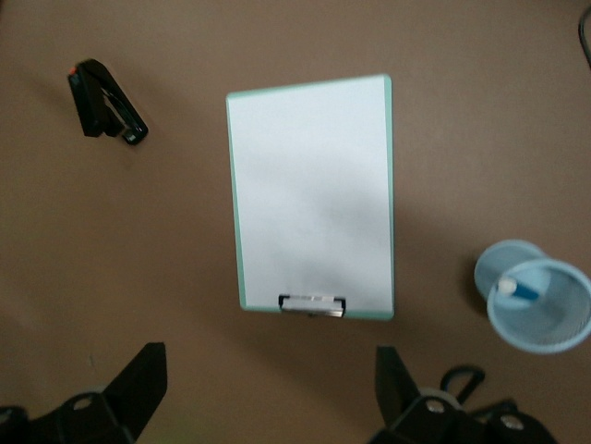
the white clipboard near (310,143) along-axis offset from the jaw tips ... 13 in
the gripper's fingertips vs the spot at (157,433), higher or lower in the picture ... higher
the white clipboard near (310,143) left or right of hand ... right
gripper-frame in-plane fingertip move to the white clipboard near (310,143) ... 1 in to the right, then 5 in up
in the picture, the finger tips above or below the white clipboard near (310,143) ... below
